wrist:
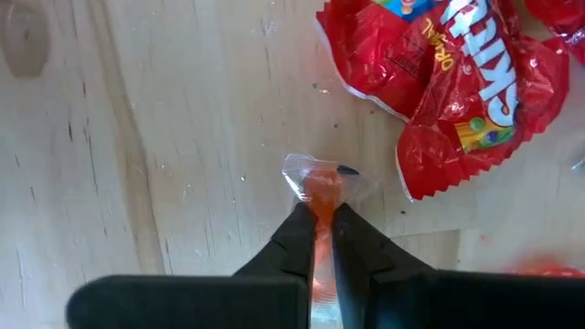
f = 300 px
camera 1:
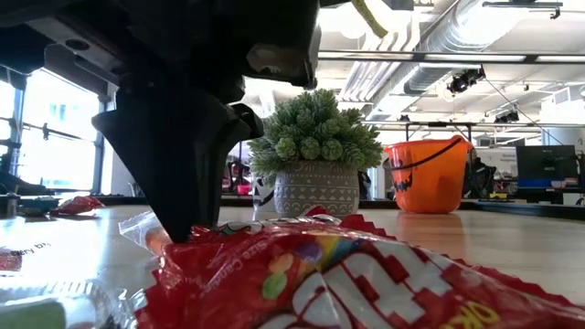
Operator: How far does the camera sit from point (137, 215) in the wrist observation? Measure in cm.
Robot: 10.6 cm
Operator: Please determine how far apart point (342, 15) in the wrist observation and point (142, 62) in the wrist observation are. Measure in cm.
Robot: 6.6 cm
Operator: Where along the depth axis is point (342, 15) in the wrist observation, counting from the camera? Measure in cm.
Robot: 8.8 cm
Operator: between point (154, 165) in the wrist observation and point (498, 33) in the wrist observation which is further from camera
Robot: point (154, 165) in the wrist observation
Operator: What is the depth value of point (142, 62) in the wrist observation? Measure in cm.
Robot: 9.7 cm
